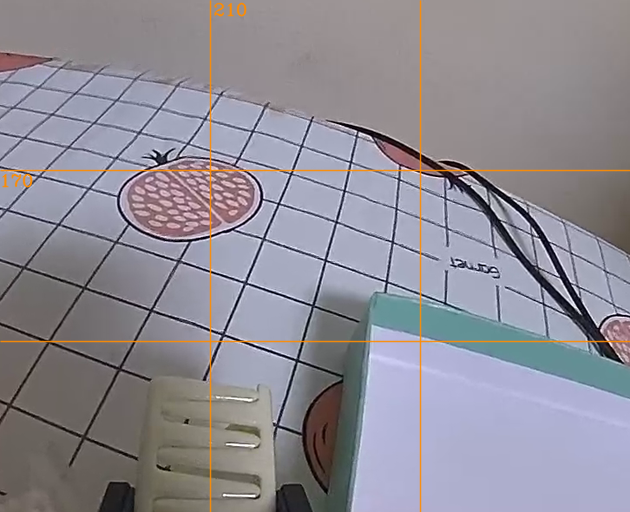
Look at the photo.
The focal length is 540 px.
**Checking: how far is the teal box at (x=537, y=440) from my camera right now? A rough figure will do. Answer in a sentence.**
I'd say 8 in.

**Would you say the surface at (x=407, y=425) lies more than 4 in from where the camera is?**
Yes

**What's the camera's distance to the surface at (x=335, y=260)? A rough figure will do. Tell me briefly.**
Depth: 9 in.

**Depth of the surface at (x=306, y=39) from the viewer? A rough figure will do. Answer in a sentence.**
It's 15 in away.

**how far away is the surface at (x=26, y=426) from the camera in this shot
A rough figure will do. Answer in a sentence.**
Its depth is about 6 in.

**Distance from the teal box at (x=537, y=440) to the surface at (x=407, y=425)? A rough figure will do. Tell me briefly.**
Best guess: 2 in.

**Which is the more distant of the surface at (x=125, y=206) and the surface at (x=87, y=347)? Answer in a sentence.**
It's the surface at (x=125, y=206).

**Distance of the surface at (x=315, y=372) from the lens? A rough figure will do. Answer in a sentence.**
It's 8 in away.

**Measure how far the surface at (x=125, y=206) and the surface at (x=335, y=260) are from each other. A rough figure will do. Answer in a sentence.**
It's about 4 in.

